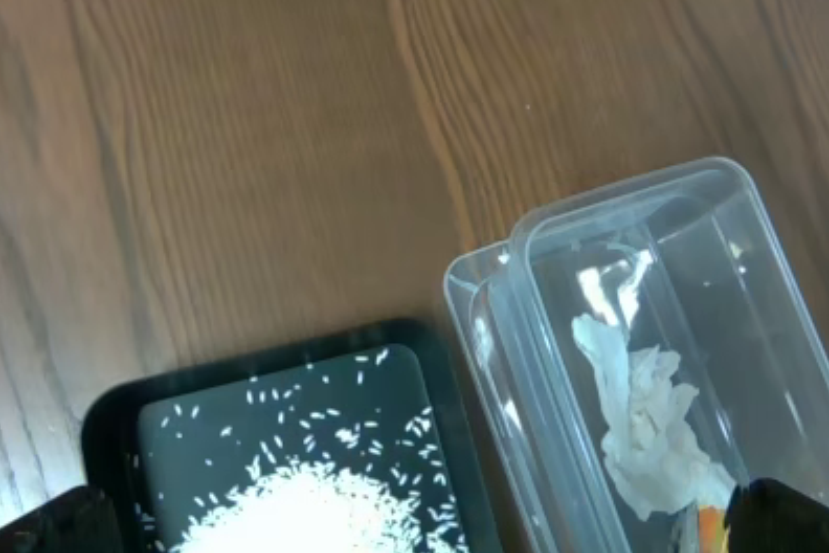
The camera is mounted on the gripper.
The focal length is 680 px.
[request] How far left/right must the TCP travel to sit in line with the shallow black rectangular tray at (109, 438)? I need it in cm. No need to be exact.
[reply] 16 centimetres left
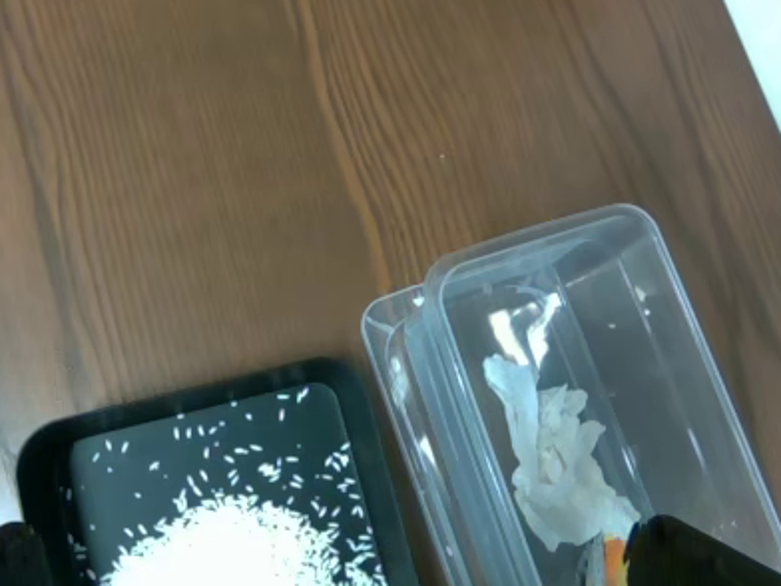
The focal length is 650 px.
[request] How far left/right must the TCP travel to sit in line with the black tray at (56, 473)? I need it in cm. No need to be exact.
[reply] 16 centimetres left
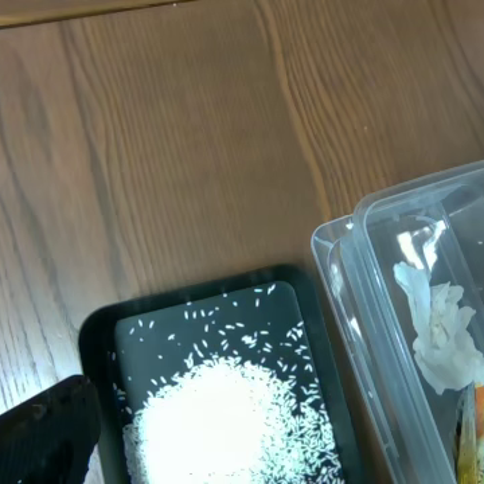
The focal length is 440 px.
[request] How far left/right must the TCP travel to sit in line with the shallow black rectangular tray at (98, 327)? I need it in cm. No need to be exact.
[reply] 16 centimetres left
